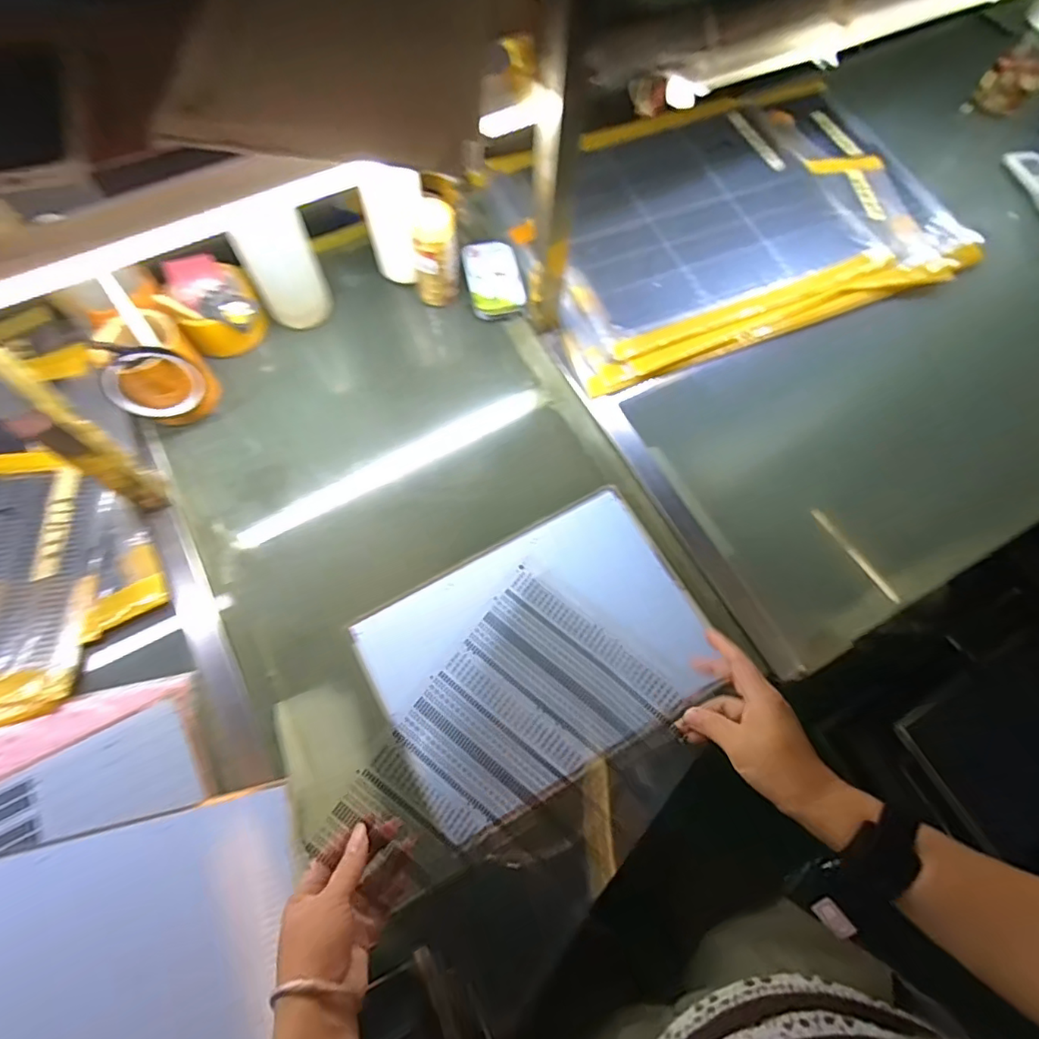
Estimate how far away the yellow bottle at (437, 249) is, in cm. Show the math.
Opposite edges: (432, 193), (436, 307)
True size ≈ 14.3 cm
Size in pixels = sqrt((436 - 432)^2 + (307 - 193)^2) = 114 px
Focal length ≈ 560 px
Distance from the camera = focal length * true size / size in pixels = 560 * 14.3 / 114 = 70.2 cm
